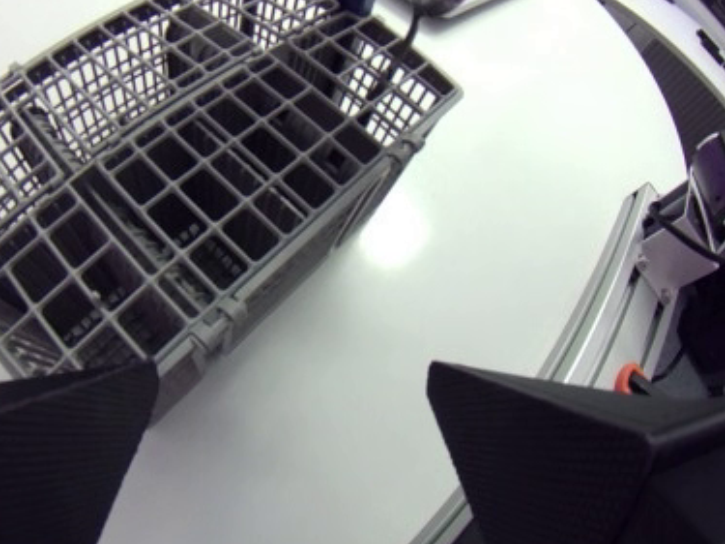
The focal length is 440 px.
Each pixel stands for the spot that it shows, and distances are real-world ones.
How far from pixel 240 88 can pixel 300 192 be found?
49 mm

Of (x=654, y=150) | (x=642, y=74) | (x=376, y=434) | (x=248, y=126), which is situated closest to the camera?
(x=248, y=126)

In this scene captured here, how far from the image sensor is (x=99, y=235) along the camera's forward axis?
0.126 metres

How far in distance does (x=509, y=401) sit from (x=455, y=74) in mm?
378

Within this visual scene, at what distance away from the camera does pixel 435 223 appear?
313 millimetres

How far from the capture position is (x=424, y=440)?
0.837 feet

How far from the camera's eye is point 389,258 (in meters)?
0.291

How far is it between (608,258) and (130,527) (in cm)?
40.4

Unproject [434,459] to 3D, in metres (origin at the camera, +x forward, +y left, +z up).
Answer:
(0.253, -0.047, -0.115)

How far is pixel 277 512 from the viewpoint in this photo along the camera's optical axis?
215mm

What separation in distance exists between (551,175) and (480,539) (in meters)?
0.310

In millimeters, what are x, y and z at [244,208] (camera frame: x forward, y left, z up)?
(140, 39, 21)

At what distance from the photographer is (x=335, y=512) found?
0.225m

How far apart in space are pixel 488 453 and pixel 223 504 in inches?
7.22

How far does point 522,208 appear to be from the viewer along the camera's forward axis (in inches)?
13.62

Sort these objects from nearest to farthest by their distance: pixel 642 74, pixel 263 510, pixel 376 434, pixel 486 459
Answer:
pixel 486 459
pixel 263 510
pixel 376 434
pixel 642 74

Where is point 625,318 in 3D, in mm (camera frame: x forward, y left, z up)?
(294, -205, -36)

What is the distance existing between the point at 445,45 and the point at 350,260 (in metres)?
0.268

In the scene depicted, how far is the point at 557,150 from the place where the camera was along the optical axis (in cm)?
39.2

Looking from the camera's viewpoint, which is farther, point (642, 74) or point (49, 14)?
point (642, 74)

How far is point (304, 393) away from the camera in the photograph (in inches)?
9.58

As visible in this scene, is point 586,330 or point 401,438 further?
point 586,330
